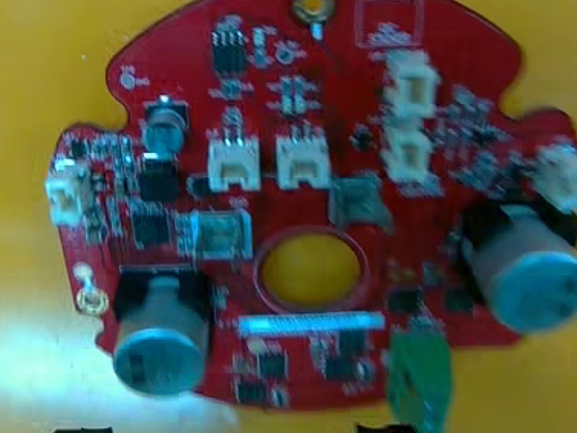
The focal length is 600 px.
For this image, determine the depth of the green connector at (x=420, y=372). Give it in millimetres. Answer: 111 mm
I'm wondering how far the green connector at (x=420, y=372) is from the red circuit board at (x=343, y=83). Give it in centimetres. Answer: 5.7 cm
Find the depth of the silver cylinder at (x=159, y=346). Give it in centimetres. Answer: 9.9 cm
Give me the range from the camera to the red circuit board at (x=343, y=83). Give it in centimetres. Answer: 9.4 cm
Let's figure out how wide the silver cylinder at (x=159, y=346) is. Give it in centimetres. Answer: 1.5 cm
